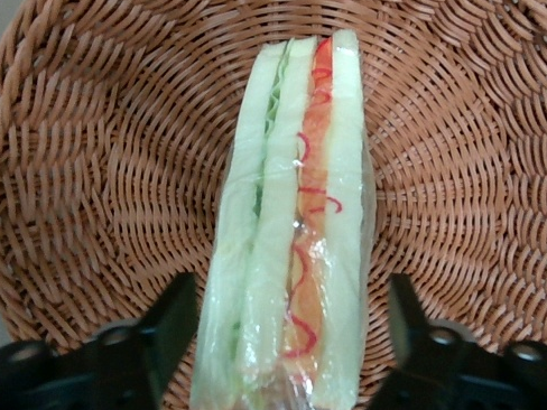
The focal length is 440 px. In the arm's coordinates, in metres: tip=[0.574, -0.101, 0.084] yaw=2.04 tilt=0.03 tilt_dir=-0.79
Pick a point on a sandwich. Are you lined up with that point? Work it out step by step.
Sandwich: pixel (295, 233)
Spot straight below the gripper: (295, 288)
Error right in the picture ≈ 0.002 m
Error up in the picture ≈ 0.029 m
Picture right, in the arm's axes = (cos(yaw), sin(yaw)) = (cos(2.04), sin(2.04)) = (-0.452, 0.892)
Picture up, in the arm's axes = (-sin(yaw), cos(yaw)) = (-0.892, -0.452)
Move = error right × picture right + error up × picture up = 0.002 × (-0.452, 0.892) + 0.029 × (-0.892, -0.452) = (-0.027, -0.011) m
New position = tip + move = (0.574, -0.101) + (-0.027, -0.011) = (0.547, -0.112) m
Length of the move = √((-0.027)² + (-0.011)²) = 0.029 m
Lined up (within 0.02 m)? 0.029 ≥ 0.02, so no
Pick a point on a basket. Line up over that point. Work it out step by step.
Basket: pixel (504, 99)
Spot straight below the gripper: (295, 288)
Error right in the picture ≈ 0.097 m
Error up in the picture ≈ 0.066 m
Picture right, in the arm's axes = (cos(yaw), sin(yaw)) = (cos(2.04), sin(2.04)) = (-0.452, 0.892)
Picture up, in the arm's axes = (-sin(yaw), cos(yaw)) = (-0.892, -0.452)
Move = error right × picture right + error up × picture up = 0.097 × (-0.452, 0.892) + 0.066 × (-0.892, -0.452) = (-0.103, 0.057) m
New position = tip + move = (0.574, -0.101) + (-0.103, 0.057) = (0.471, -0.044) m
Length of the move = √((-0.103)² + 0.057²) = 0.118 m
Already lined up (within 0.02 m)? 0.118 ≥ 0.02, so no
